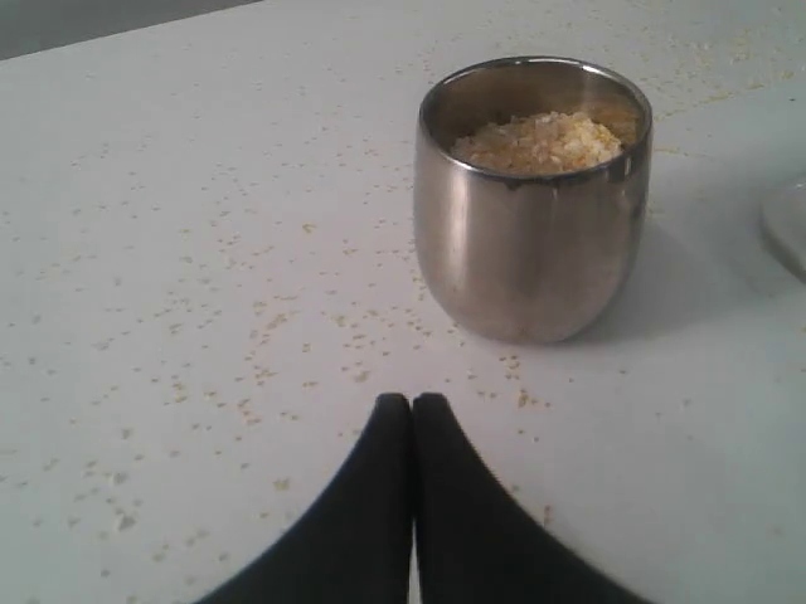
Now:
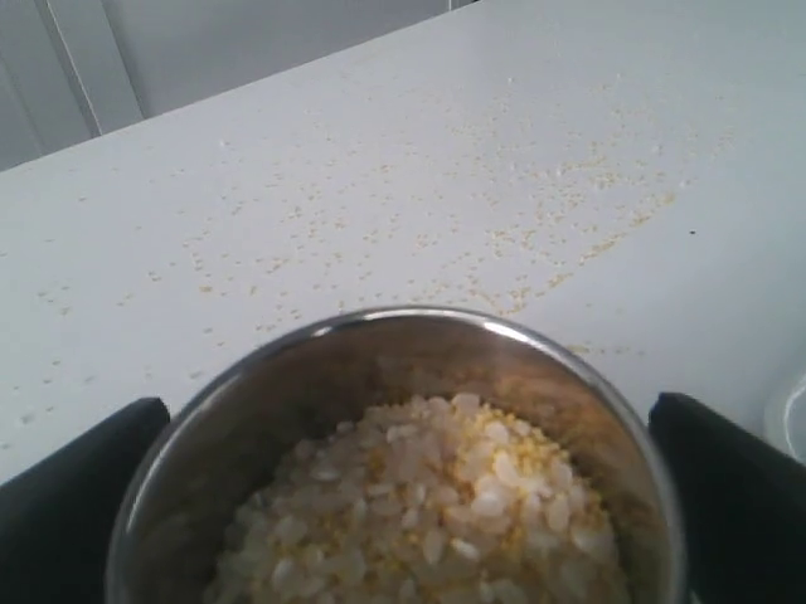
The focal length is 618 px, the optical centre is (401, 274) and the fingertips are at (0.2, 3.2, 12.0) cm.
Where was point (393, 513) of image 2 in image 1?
[528, 146]
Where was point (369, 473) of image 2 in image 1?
[521, 134]
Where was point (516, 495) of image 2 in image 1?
[588, 148]
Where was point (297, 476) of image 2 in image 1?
[487, 132]
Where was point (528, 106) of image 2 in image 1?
out of view
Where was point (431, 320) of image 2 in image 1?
[560, 65]
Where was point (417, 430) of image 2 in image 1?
[549, 121]
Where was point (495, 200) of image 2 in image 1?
[647, 58]
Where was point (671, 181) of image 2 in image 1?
[795, 65]
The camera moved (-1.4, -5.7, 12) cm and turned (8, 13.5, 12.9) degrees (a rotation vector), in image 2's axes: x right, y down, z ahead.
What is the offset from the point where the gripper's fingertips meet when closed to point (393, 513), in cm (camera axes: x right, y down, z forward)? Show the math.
Match in image 1: (528, 146)
Lens distortion: small
Without the rotation = (528, 146) rotated by (-8, -13.5, -12.9) degrees = (360, 227)
Parallax in y = 227 - 513 = -286 px
Pixels from centre = 227 - 274 = -47 px
Depth = (focal length * move down - pixels from centre * move ahead) / parallax = (618 * (-5.7) - (-47) * 12) / (-286) = (-3522.6 - (-564)) / (-286) = -2958.6 / (-286) = 10.3 cm
Right of the camera = (x - centre x) * depth / focal length = (393 - 401) * 10.3 / 618 = -0.1 cm
Down from the camera = (y - centre y) * depth / focal length = (513 - 274) * 10.3 / 618 = 4.0 cm
Offset = (right, down, depth) - fingertips = (-0.1, 4.0, 10.3) - (0.2, 3.2, 12.0) = (-0.3, 0.8, -1.7) cm
Between the fingers? yes
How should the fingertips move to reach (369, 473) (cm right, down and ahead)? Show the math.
Match in image 1: (521, 134)
Lens distortion: small
Without the rotation = (521, 134) rotated by (-8, -13.5, -12.9) degrees = (350, 217)
Parallax in y = 217 - 473 = -256 px
Pixels from centre = 217 - 274 = -57 px
Depth = (focal length * move down - pixels from centre * move ahead) / parallax = (618 * (-5.7) - (-57) * 12) / (-256) = (-3522.6 - (-684)) / (-256) = -2838.6 / (-256) = 11.1 cm
Right of the camera = (x - centre x) * depth / focal length = (369 - 401) * 11.1 / 618 = -0.6 cm
Down from the camera = (y - centre y) * depth / focal length = (473 - 274) * 11.1 / 618 = 3.6 cm
Offset = (right, down, depth) - fingertips = (-0.6, 3.6, 11.1) - (0.2, 3.2, 12.0) = (-0.8, 0.4, -0.9) cm
Between the fingers? yes
